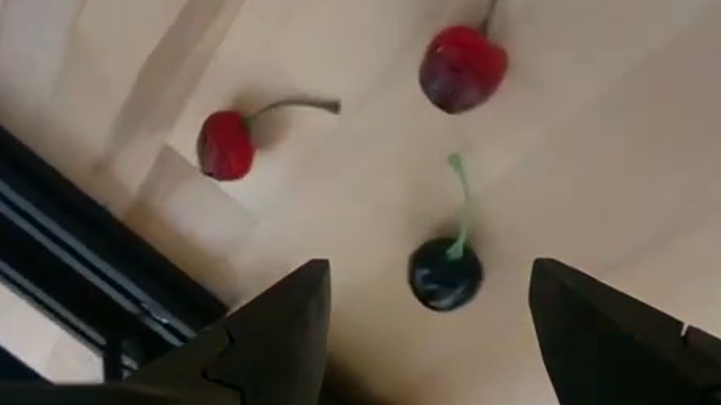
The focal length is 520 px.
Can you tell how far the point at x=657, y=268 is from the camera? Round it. 0.15 metres
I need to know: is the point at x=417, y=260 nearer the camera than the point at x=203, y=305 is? yes
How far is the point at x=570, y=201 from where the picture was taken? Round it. 0.14 metres
